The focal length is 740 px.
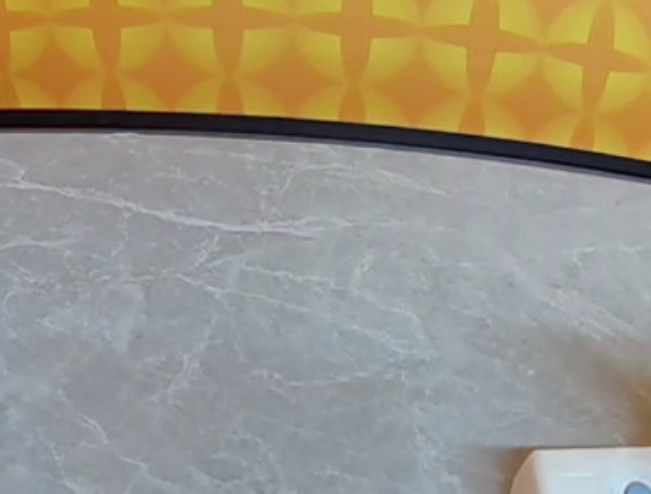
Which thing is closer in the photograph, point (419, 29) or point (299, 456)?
point (299, 456)

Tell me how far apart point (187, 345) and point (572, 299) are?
15.8 cm

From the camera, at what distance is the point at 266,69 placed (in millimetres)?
419

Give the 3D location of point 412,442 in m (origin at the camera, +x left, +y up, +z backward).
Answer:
(-0.029, -0.061, -0.230)

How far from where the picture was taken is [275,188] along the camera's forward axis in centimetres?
34.0

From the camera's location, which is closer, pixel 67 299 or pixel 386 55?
pixel 67 299

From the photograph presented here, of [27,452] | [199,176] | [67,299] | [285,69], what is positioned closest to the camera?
[27,452]

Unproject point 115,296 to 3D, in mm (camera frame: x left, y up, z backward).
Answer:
(80, -18, -275)

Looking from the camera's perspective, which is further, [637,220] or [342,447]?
[637,220]

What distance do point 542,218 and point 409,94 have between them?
12.3 cm

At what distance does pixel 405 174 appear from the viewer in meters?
0.362

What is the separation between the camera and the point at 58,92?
1.394ft

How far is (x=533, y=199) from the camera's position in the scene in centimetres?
35.6

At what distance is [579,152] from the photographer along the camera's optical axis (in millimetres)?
438

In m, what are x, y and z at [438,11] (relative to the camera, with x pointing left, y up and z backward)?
(-0.068, 0.133, -0.400)

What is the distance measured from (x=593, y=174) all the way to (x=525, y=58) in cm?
8.0

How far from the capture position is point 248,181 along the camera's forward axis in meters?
0.343

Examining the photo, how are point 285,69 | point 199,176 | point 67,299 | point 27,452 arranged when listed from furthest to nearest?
point 285,69, point 199,176, point 67,299, point 27,452

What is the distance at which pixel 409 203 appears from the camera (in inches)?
13.45

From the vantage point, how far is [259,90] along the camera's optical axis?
425mm

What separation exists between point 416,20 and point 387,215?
0.453ft

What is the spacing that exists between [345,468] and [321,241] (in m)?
0.114
